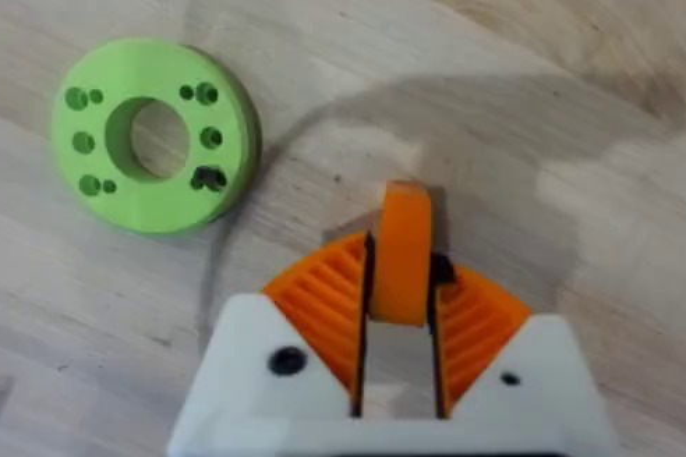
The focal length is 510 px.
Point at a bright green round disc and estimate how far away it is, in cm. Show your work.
Location: (140, 71)
Edges: (52, 135), (257, 135)
Span in the image = 257 - 52 = 205 px
True span ≈ 9.0 cm
Distance from the camera = focal length · true span / span in the image = 510 · 9.0 / 205 = 22.4 cm
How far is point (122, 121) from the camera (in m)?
0.236
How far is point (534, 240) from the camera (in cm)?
25.6
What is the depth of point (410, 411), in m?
0.274
